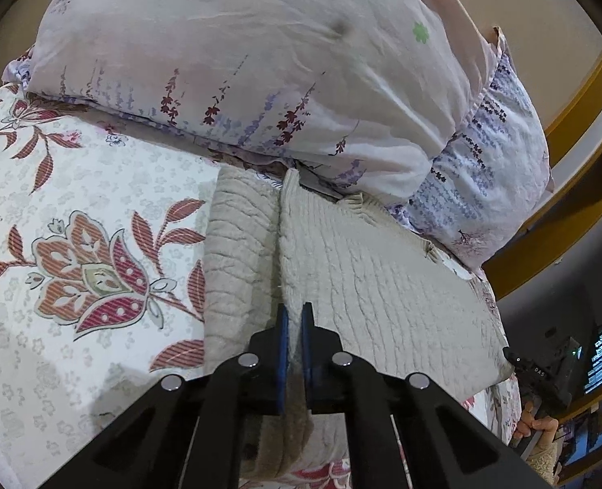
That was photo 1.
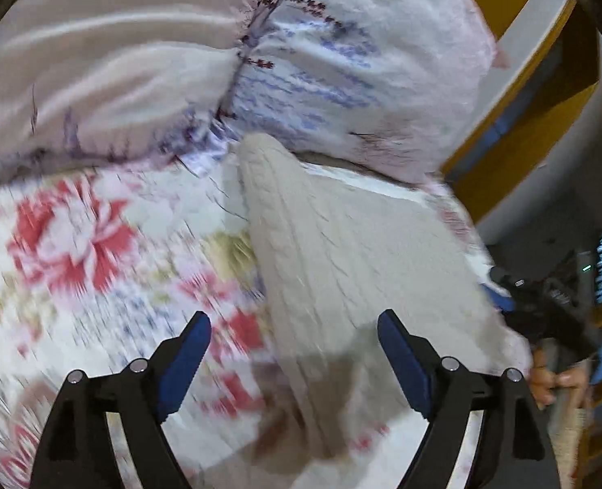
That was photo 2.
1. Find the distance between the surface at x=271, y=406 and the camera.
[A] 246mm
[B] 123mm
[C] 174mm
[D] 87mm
B
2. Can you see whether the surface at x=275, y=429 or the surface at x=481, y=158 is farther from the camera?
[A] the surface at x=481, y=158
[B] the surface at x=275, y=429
A
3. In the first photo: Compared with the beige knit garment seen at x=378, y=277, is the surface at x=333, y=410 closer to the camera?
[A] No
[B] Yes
B
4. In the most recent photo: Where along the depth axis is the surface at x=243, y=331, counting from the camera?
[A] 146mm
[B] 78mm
A
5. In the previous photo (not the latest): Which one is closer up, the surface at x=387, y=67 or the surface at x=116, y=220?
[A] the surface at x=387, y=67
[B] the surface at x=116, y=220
B
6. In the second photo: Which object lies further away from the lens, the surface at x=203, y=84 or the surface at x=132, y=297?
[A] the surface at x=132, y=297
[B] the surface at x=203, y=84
B
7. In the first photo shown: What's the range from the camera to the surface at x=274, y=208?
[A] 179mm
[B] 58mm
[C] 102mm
A
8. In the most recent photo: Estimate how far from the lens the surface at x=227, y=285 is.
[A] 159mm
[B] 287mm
A
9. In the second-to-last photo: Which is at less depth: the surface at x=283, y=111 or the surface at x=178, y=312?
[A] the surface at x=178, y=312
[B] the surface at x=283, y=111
A
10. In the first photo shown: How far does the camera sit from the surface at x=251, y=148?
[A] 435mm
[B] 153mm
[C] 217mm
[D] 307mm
C
